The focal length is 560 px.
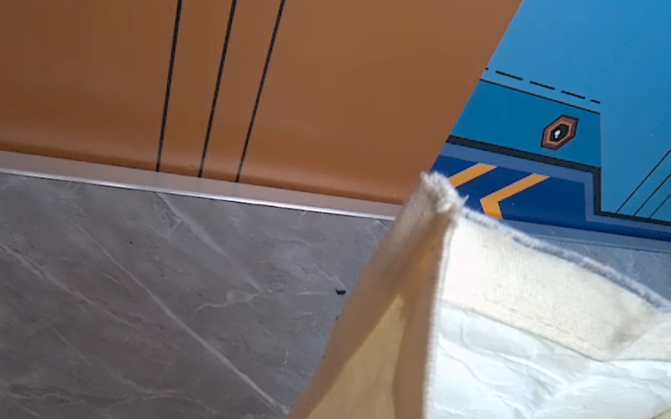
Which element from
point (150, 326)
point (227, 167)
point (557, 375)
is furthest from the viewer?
point (227, 167)

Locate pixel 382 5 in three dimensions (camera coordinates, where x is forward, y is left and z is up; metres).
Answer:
(0.489, -0.043, 0.151)

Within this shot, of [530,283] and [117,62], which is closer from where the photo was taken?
[530,283]

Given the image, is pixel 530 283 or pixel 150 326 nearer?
pixel 530 283

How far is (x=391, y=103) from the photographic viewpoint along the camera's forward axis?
55.4cm

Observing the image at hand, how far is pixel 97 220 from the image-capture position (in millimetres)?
469

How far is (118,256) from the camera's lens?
45.3 centimetres

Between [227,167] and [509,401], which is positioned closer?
[509,401]

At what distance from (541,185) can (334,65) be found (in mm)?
342

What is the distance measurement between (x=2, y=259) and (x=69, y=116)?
141 millimetres

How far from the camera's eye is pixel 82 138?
1.745 ft

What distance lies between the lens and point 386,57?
522 millimetres

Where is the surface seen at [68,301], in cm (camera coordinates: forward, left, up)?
(41.4, 18.1, -6.4)

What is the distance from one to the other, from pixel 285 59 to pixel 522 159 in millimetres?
322

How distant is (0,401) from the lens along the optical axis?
0.355m

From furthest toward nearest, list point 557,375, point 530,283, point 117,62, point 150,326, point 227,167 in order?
point 227,167 > point 117,62 > point 150,326 > point 557,375 > point 530,283

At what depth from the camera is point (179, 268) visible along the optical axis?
46.3cm

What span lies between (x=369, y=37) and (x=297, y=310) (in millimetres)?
224

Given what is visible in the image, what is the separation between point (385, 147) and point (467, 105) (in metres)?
0.104

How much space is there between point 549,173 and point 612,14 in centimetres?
19.2

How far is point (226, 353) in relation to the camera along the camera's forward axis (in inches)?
16.68

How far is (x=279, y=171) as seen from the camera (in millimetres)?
589

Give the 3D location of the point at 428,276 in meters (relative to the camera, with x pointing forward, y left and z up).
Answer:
(0.128, -0.022, -0.015)
